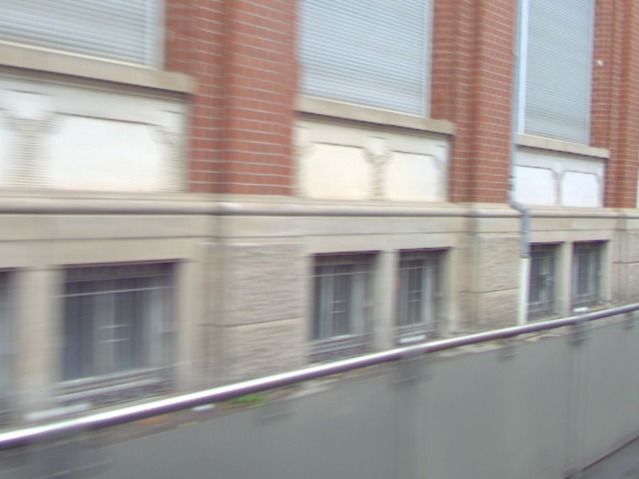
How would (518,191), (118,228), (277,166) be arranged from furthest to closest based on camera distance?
(518,191)
(277,166)
(118,228)

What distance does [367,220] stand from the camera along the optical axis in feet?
22.1

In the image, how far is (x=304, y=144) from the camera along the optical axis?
20.5 ft

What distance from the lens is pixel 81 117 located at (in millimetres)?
4481

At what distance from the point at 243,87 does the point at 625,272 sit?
8.23 m

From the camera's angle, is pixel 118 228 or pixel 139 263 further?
pixel 139 263

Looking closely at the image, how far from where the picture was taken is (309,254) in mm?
6129

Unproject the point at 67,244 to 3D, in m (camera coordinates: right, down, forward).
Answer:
(-1.53, 0.03, 4.26)

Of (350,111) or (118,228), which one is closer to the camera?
(118,228)

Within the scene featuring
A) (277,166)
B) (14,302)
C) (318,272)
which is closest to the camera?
(14,302)

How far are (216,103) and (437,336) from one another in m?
3.82

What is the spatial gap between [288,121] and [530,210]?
13.6ft

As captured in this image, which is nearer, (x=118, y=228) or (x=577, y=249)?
(x=118, y=228)

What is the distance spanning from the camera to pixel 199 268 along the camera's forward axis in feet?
16.9

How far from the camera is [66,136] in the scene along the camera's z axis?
441cm

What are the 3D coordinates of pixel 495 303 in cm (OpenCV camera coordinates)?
(181, 65, 837)

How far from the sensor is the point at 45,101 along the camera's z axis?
4270 millimetres

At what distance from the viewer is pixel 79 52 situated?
4656mm

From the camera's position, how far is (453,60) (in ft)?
26.6

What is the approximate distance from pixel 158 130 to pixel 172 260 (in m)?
0.90

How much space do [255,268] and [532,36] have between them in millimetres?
6211

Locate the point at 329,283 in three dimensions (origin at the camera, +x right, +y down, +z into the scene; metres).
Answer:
(0.07, 0.38, 6.74)

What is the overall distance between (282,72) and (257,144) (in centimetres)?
60
